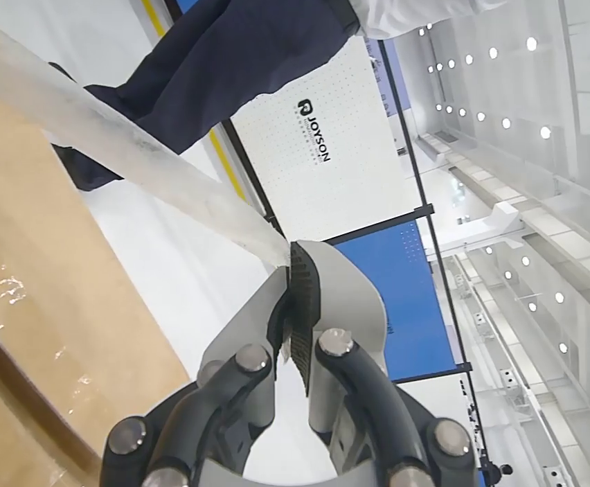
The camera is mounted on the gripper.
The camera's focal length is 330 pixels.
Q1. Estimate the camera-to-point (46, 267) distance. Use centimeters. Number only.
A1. 20

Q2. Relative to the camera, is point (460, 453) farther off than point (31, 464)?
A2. No.

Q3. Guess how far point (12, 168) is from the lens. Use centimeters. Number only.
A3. 20

